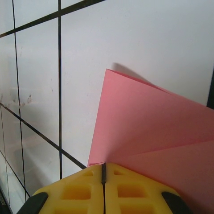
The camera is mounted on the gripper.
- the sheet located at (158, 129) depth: 6.9 cm
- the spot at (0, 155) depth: 33.6 cm
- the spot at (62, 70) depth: 12.3 cm
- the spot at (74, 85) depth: 11.4 cm
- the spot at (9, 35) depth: 20.1 cm
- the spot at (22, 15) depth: 16.6 cm
